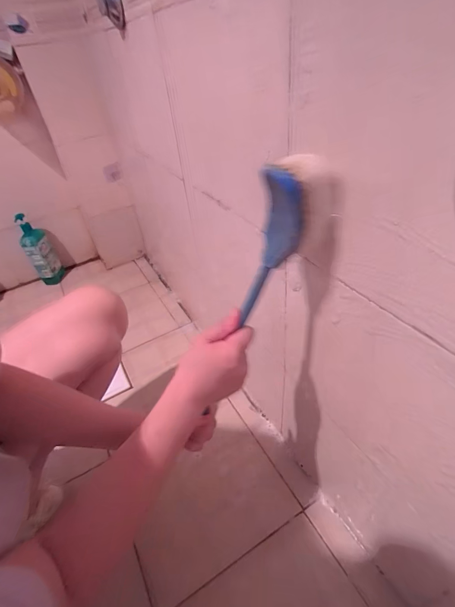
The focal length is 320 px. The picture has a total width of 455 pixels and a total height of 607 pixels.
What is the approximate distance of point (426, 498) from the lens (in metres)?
0.360

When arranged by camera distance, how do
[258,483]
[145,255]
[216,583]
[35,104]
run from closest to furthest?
[216,583] → [258,483] → [35,104] → [145,255]

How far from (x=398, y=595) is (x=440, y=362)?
483mm

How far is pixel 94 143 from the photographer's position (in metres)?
1.011

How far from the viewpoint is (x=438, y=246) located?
22.9 cm

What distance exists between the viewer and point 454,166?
203mm

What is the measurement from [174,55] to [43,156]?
0.764 metres

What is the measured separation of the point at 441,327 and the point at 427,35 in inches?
7.77

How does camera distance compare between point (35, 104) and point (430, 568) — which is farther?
point (35, 104)

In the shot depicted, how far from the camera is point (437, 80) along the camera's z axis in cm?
19.3

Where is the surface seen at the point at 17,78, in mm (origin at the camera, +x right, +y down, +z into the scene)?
(-591, -635, 895)

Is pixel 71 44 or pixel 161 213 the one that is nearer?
pixel 71 44

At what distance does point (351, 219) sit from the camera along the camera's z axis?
0.961 feet

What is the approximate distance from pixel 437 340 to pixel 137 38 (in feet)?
2.939

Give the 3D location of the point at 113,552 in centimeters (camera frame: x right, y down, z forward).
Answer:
(-21.0, 45.9, 58.4)

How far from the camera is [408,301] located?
27.1 cm

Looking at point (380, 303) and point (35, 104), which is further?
point (35, 104)

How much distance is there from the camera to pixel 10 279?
1.201m

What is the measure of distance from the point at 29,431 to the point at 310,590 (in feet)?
1.683

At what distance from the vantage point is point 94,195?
1.135 metres

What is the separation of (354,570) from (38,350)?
627mm

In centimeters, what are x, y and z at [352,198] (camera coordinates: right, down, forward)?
(11.0, -9.3, 27.9)

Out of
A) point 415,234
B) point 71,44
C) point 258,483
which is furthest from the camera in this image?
point 71,44
